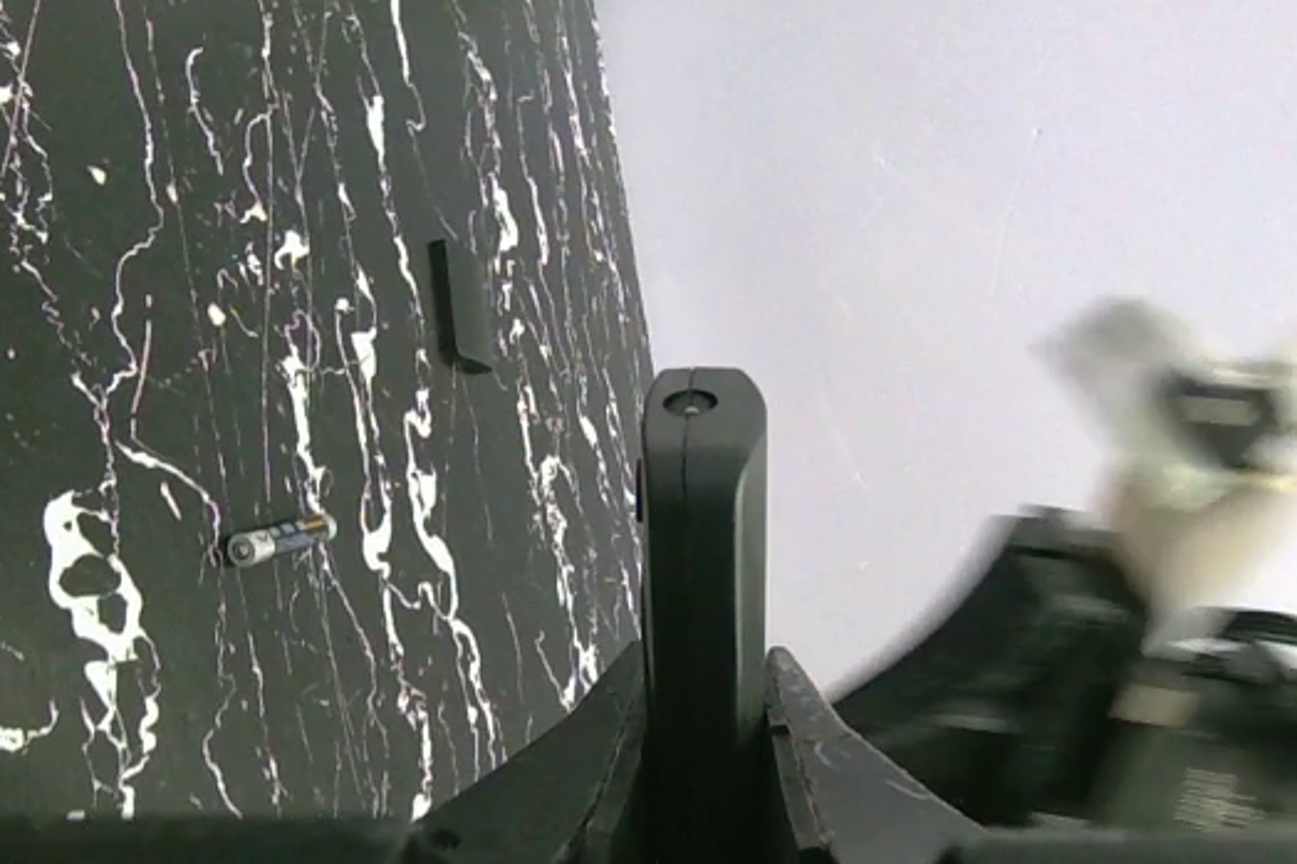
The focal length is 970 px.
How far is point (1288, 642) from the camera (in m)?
0.23
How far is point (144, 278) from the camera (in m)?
0.27
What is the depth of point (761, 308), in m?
0.83
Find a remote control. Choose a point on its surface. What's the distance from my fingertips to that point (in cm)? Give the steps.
Where the fingertips would meet: at (706, 667), depth ≈ 14.9 cm
Remote control: at (704, 469), depth ≈ 9.2 cm
Forward = object depth − fingertip depth = 9.2 − 14.9 = -5.7 cm
Right of the fingertips ≈ 0.1 cm
Down from the fingertips ≈ -2.6 cm
Distance = √(forward² + right² + down²) = √((-5.7)² + 0.1² + (-2.6)²) = 6.3 cm
